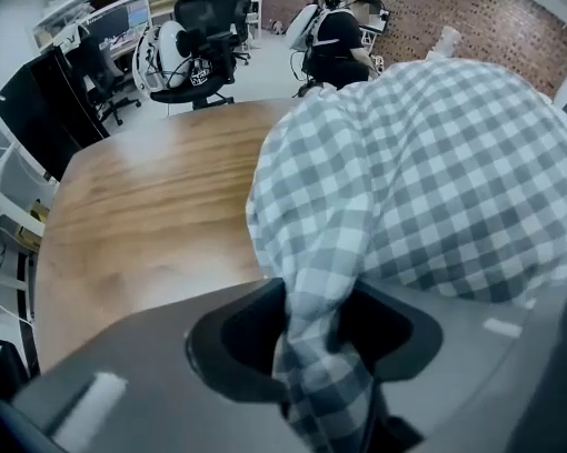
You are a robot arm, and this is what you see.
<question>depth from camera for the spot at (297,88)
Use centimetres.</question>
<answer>About 141.6 cm.</answer>
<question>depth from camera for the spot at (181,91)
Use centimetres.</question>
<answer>About 71.8 cm.</answer>
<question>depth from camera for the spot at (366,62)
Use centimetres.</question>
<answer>About 73.4 cm.</answer>
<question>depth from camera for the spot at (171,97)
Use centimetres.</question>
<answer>About 72.0 cm.</answer>
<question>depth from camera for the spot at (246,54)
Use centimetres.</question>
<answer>About 172.9 cm.</answer>
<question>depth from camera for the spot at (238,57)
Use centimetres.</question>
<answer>About 163.3 cm.</answer>
